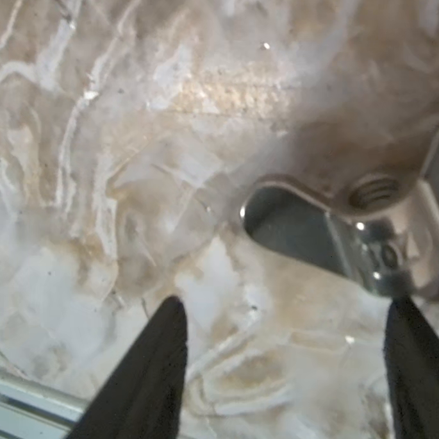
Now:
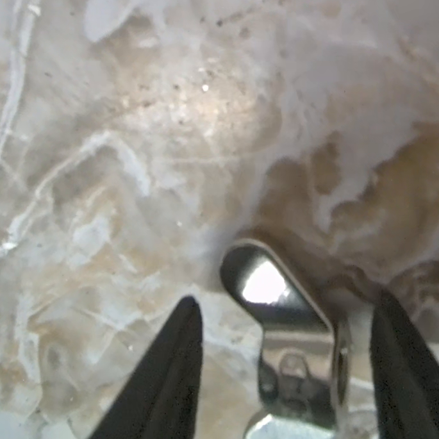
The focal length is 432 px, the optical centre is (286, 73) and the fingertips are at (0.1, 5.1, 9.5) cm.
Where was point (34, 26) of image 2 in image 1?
out of view
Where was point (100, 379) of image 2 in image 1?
[176, 250]
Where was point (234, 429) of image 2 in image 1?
[316, 305]
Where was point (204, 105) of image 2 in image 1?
out of view
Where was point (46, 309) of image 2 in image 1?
[124, 169]
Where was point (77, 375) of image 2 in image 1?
[153, 246]
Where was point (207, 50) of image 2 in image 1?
out of view
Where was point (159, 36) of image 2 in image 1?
out of view
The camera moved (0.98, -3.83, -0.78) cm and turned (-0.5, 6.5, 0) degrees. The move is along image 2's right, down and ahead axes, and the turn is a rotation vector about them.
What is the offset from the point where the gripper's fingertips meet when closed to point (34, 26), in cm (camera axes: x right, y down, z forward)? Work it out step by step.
Same point in image 1: out of view, so can't triangulate
Depth by eye: about 8.8 cm
Right of the camera = (x - centre x) * depth / focal length = (34 - 286) * 8.8 / 432 = -5.1 cm
Down from the camera = (y - centre y) * depth / focal length = (26 - 73) * 8.8 / 432 = -1.0 cm
From the fingertips = (right, down, depth) - fingertips = (-5.1, -1.0, 8.8) - (0.1, 5.1, 9.5) = (-5.2, -6.1, -0.7) cm
Is that point where the fingertips would close? no
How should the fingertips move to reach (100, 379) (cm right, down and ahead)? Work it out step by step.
Same point in image 1: (176, 250)
Lens distortion: small
Without the rotation = (176, 250) rotated by (0.5, -6.5, 0) degrees = (123, 252)
Shift in y = 252 - 379 = -127 px
Pixels from centre = 252 - 73 = 179 px
Depth = (focal length * move down - pixels from centre * move ahead) / shift = (432 * (-3.83) - 179 * (-0.78)) / (-127) = (-1654.56 - (-139.62)) / (-127) = -1514.94 / (-127) = 11.9 cm
Right of the camera: about -5.1 cm
Down from the camera: about 7.9 cm
From the fingertips = (right, down, depth) - fingertips = (-5.1, 7.9, 11.9) - (0.1, 5.1, 9.5) = (-5.2, 2.8, 2.4) cm
Is that point where the fingertips would close? no
